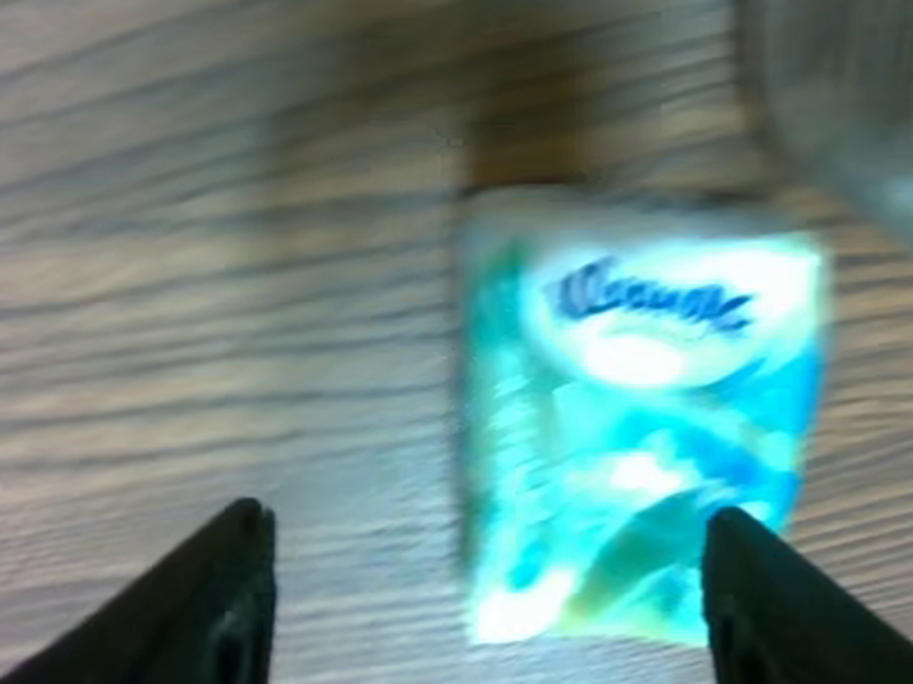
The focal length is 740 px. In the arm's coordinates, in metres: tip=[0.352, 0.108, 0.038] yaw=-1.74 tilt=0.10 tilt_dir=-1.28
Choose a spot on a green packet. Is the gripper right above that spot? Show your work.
Green packet: pixel (643, 298)
Where the gripper would land: (496, 454)
Offset right in the picture ≈ 0.021 m
Offset up in the picture ≈ 0.026 m
Picture right, in the arm's axes = (cos(yaw), sin(yaw)) = (cos(-1.74), sin(-1.74)) = (-0.168, -0.986)
Picture up, in the arm's axes = (-sin(yaw), cos(yaw)) = (0.986, -0.168)
Move = offset right × picture right + offset up × picture up = 0.021 × (-0.168, -0.986) + 0.026 × (0.986, -0.168) = (0.022, -0.025) m
Goal = tip + move = (0.352, 0.108) + (0.022, -0.025) = (0.374, 0.083) m
Length of the move = √(0.022² + (-0.025)²) = 0.033 m
Lined up (within 0.02 m)? 0.033 ≥ 0.02, so no
